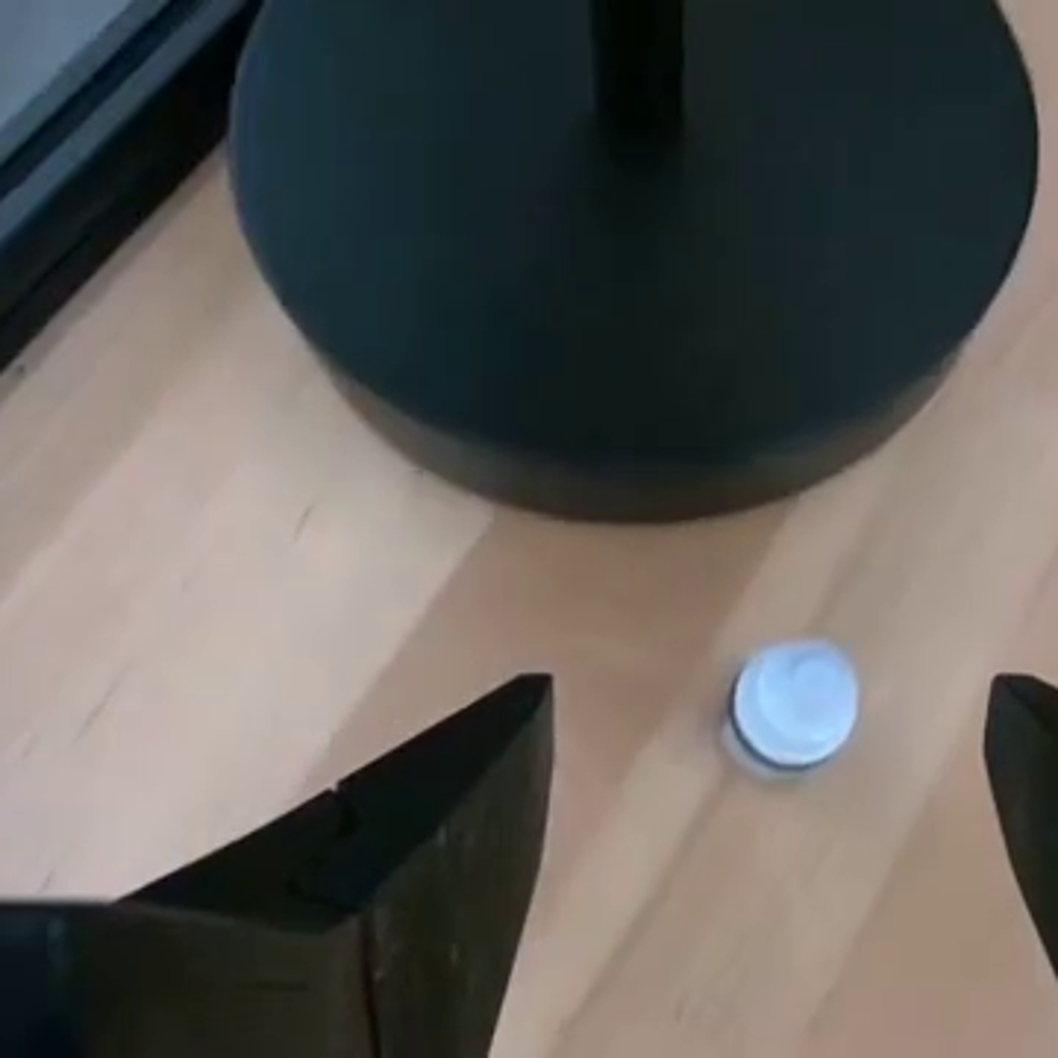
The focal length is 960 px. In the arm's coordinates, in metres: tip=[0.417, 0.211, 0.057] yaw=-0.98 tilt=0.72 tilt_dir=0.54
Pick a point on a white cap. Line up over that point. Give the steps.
White cap: pixel (797, 689)
Going straight down, the gripper lands at: (711, 773)
Gap right in the image ≈ 0.010 m
Gap up in the image ≈ 0.008 m
Image right, in the arm's axes = (cos(yaw), sin(yaw)) = (cos(-0.98), sin(-0.98)) = (0.557, -0.830)
Image up, in the arm's axes = (-sin(yaw), cos(yaw)) = (0.830, 0.557)
Move = gap right × image right + gap up × image up = 0.010 × (0.557, -0.830) + 0.008 × (0.830, 0.557) = (0.012, -0.004) m
New position = tip + move = (0.417, 0.211) + (0.012, -0.004) = (0.429, 0.207) m
Distance to move = √(0.012² + (-0.004)²) = 0.013 m
Lined up to begin with (within 0.02 m)? 0.013 < 0.02, so yes
